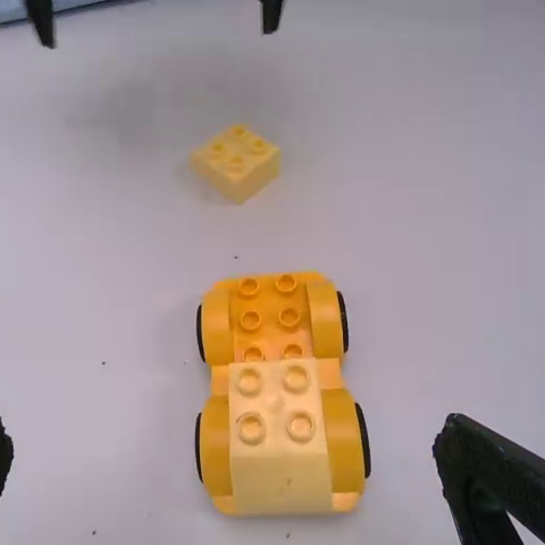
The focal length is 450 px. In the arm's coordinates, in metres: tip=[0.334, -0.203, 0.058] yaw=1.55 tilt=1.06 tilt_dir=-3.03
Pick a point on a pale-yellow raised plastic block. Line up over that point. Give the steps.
Pale-yellow raised plastic block: pixel (281, 468)
Where the gripper would land: (263, 482)
Error right in the picture ≈ 0.006 m
Error up in the picture ≈ 0.004 m
Picture right, in the arm's axes = (cos(yaw), sin(yaw)) = (cos(1.55), sin(1.55)) = (0.021, 1.000)
Picture up, in the arm's axes = (-sin(yaw), cos(yaw)) = (-1.000, 0.021)
Move = error right × picture right + error up × picture up = 0.006 × (0.021, 1.000) + 0.004 × (-1.000, 0.021) = (-0.004, 0.006) m
Target = tip + move = (0.334, -0.203) + (-0.004, 0.006) = (0.330, -0.197) m
Distance to move = √((-0.004)² + 0.006²) = 0.007 m
Already lined up (within 0.02 m)? 0.007 < 0.02, so yes
